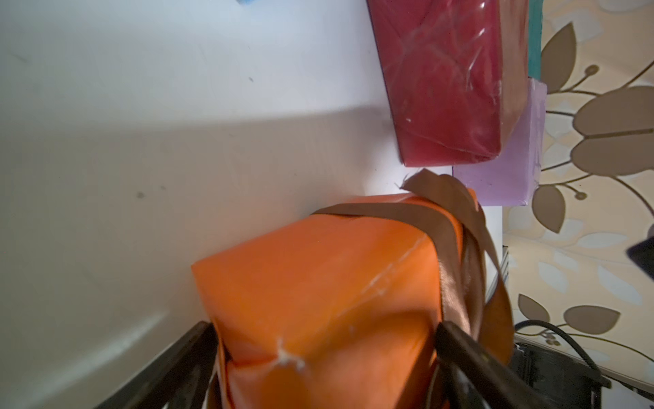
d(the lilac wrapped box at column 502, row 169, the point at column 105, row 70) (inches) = 13.2
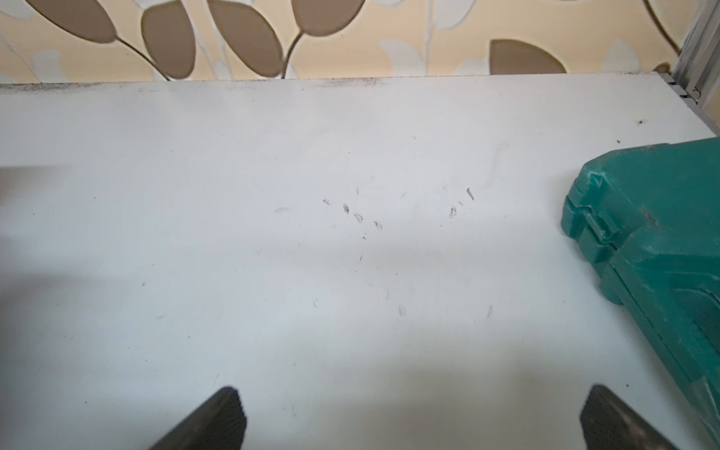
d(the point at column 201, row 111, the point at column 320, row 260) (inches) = 11.1
